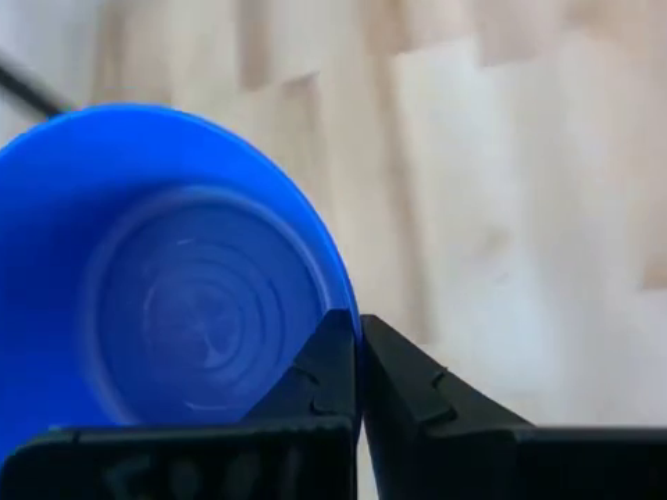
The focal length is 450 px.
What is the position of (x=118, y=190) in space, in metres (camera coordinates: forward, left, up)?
(0.127, 0.061, 0.017)

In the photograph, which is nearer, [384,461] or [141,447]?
[141,447]

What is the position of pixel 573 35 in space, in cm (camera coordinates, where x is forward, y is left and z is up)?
(22.7, -11.9, 10.7)

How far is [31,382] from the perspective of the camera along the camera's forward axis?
0.126m

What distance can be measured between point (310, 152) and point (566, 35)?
141 millimetres

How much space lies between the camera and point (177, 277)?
0.451 feet

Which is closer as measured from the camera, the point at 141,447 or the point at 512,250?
the point at 141,447

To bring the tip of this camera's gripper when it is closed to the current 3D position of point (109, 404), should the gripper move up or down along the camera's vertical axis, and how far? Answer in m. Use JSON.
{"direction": "down", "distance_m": 0.028}

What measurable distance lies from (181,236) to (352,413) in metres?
0.092

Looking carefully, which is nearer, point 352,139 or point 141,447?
point 141,447

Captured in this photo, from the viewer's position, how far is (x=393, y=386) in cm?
7.2

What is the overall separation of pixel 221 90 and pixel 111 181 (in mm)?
158

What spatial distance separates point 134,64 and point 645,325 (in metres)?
0.311

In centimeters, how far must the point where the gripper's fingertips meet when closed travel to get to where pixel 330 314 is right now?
1.0

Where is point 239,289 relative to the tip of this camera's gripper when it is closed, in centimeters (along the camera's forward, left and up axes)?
(2.5, 3.5, 0.8)

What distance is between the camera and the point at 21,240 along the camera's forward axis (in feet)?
0.398

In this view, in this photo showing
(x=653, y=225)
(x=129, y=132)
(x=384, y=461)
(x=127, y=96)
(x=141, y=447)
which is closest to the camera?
(x=141, y=447)

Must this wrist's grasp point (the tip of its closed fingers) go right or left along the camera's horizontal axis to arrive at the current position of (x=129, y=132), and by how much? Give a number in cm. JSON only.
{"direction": "left", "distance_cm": 5.7}

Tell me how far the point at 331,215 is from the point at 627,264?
135mm

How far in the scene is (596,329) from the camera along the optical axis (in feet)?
0.634

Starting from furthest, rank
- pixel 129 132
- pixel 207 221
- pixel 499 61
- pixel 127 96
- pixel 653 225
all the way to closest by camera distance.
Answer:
pixel 127 96, pixel 499 61, pixel 653 225, pixel 207 221, pixel 129 132

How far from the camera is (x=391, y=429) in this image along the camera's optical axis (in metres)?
0.075

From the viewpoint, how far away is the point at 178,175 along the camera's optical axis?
0.417ft

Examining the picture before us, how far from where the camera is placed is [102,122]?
0.105 metres

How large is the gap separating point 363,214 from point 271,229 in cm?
10.0

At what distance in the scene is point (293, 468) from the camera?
0.036m

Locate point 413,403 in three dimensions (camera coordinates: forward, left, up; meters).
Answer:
(0.066, -0.012, -0.022)
